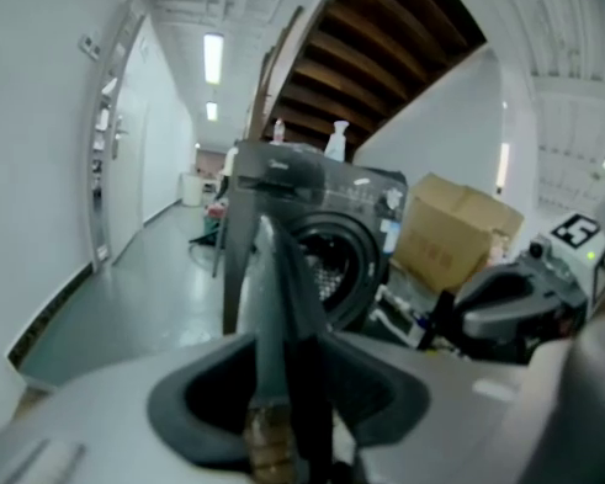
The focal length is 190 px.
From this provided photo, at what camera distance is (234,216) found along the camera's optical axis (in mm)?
445

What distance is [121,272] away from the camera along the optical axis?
3.310ft

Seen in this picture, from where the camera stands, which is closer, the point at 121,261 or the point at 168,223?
the point at 121,261

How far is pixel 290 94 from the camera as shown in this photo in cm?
146.7

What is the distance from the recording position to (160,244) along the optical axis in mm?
1594

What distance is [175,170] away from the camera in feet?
9.61

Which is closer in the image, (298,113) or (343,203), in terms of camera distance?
(343,203)

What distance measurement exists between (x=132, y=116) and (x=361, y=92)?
2127 millimetres

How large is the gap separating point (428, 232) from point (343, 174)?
782 mm

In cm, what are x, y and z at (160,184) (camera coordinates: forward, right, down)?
(224.4, -208.6, -87.4)

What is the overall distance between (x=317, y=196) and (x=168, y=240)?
1927 millimetres

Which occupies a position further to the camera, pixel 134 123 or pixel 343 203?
pixel 134 123

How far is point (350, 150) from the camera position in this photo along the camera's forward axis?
244.0 centimetres

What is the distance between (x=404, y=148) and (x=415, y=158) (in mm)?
197

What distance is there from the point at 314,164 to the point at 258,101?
191.2cm

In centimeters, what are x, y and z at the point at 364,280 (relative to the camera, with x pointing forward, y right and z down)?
(67.6, 23.2, 14.3)

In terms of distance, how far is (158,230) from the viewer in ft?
6.12

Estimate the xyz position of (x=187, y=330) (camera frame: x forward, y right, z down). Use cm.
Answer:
(82.5, -60.4, 47.8)

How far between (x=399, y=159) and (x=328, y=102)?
38.78 inches

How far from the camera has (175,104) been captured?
6.997 feet

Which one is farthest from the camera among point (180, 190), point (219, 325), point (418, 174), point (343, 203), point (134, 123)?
point (180, 190)

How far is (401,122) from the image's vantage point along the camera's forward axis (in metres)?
1.79

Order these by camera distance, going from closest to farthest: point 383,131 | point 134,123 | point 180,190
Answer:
point 134,123 < point 383,131 < point 180,190
